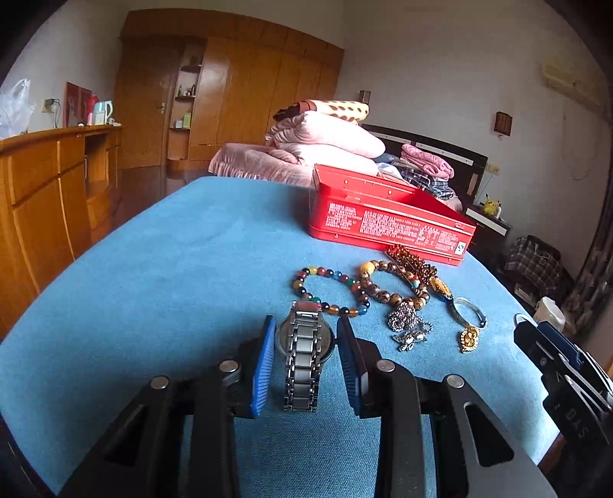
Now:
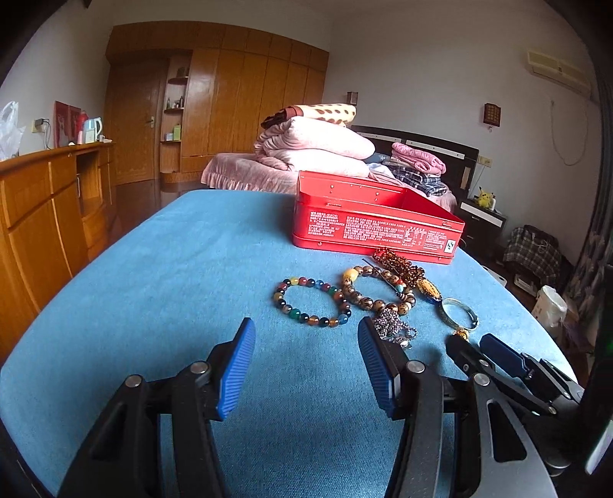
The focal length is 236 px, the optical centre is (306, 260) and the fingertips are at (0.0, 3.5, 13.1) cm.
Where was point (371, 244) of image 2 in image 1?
[385, 240]
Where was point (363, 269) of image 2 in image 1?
[379, 263]
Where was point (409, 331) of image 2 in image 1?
[424, 325]
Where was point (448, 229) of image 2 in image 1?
[459, 231]
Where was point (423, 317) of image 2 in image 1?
[436, 314]
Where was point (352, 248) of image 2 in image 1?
[367, 243]
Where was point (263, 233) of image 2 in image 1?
[278, 221]
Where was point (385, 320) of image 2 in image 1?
[402, 313]
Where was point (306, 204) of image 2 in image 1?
[325, 196]
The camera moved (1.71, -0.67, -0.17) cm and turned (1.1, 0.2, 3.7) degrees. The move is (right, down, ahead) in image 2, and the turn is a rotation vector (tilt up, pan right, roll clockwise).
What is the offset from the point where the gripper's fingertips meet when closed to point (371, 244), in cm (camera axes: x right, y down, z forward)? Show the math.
In image 1: (385, 240)
Lens distortion: too large to triangulate
Estimated depth ≈ 29.6 cm
Right of the camera ≈ 8.3 cm
Down from the camera ≈ -2.1 cm
From the fingertips = (right, down, depth) - fingertips = (8.3, -2.1, 29.6) - (0.0, 3.5, 13.1) = (8.3, -5.6, 16.5) cm
Between the fingers? no
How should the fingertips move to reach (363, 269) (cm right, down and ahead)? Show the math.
In image 1: (379, 263)
Lens distortion: too large to triangulate
Estimated depth ≈ 24.8 cm
Right of the camera = (x - centre x) · depth / focal length = (363 - 306) · 24.8 / 236 = 6.0 cm
Down from the camera = (y - centre y) · depth / focal length = (269 - 260) · 24.8 / 236 = 0.9 cm
From the fingertips = (right, down, depth) - fingertips = (6.0, 0.9, 24.8) - (0.0, 3.5, 13.1) = (6.0, -2.6, 11.7) cm
Between the fingers? no
